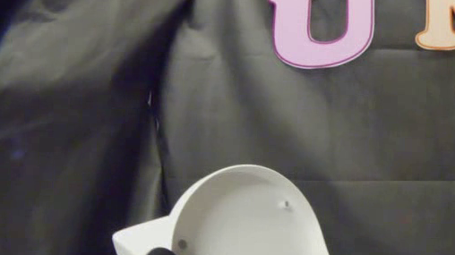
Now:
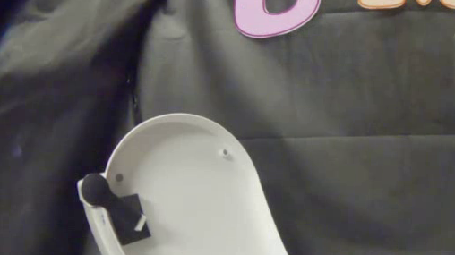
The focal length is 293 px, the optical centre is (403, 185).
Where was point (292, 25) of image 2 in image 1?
[341, 58]
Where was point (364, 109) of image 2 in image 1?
[415, 153]
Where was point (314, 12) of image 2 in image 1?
[366, 47]
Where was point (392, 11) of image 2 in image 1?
[448, 52]
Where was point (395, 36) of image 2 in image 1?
[449, 79]
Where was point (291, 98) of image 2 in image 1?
[338, 138]
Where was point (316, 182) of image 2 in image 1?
[362, 225]
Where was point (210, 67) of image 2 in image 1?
[246, 96]
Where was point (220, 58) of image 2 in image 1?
[257, 87]
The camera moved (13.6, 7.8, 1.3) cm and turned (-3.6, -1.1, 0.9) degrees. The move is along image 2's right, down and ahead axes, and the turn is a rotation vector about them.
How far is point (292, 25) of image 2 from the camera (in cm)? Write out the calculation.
In image 1: (341, 58)
Lens distortion: too large to triangulate
Depth by eye ≈ 59.2 cm
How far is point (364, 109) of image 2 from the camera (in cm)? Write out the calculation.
In image 1: (415, 153)
Lens distortion: too large to triangulate
Depth by eye ≈ 69.6 cm
